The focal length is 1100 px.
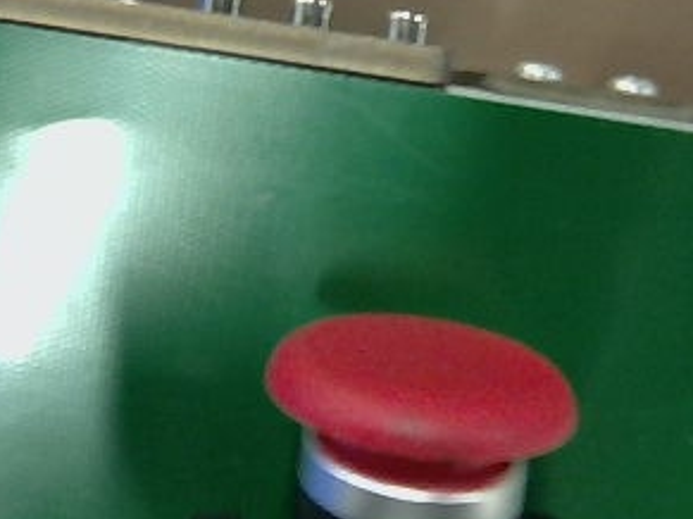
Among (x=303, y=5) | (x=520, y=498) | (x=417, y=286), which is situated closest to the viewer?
(x=520, y=498)

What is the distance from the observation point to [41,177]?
0.162 m

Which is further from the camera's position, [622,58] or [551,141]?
[622,58]

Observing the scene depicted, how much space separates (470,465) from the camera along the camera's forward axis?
5.60 inches

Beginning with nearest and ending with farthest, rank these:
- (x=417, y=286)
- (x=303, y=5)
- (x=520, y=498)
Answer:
1. (x=520, y=498)
2. (x=417, y=286)
3. (x=303, y=5)

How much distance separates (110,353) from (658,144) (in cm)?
8.8

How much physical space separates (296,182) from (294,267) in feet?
0.043

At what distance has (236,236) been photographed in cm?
16.6

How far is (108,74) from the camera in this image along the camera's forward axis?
16.0 centimetres

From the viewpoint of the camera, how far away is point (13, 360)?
16.8 cm

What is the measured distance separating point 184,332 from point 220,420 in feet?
0.049

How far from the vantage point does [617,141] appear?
0.542ft

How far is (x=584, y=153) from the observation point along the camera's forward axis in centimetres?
16.5

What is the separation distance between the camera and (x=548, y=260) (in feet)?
0.552

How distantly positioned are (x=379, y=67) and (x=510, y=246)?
33 mm

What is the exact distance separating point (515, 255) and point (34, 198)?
7.3cm

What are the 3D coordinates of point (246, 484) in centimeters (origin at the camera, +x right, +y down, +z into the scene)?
(-1.6, 3.5, 17.3)

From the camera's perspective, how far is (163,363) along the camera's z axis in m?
0.169

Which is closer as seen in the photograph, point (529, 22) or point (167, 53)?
point (167, 53)

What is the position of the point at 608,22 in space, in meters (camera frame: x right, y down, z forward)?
(0.055, -0.050, 0.230)

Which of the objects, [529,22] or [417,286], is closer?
[417,286]

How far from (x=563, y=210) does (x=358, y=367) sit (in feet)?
0.139

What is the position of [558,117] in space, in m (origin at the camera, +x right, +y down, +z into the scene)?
(0.031, -0.021, 0.164)
